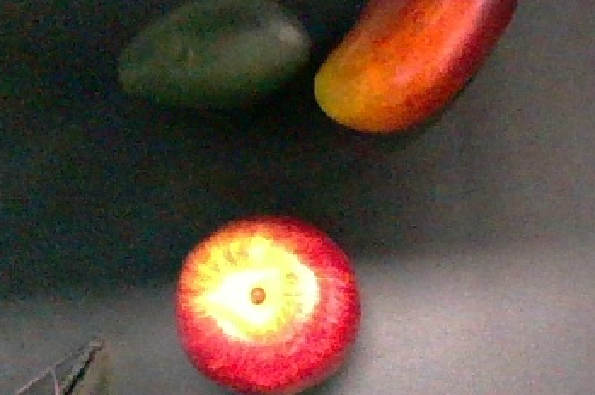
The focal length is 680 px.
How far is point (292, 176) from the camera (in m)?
0.356
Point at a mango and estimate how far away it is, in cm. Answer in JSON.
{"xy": [415, 36], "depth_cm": 32.8}
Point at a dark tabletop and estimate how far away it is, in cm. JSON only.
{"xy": [590, 309], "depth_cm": 33.7}
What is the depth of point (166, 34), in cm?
33.5
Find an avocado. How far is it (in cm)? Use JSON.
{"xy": [215, 53], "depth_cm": 33.2}
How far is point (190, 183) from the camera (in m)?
0.356
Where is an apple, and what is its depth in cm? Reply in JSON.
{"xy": [266, 305], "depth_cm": 27.2}
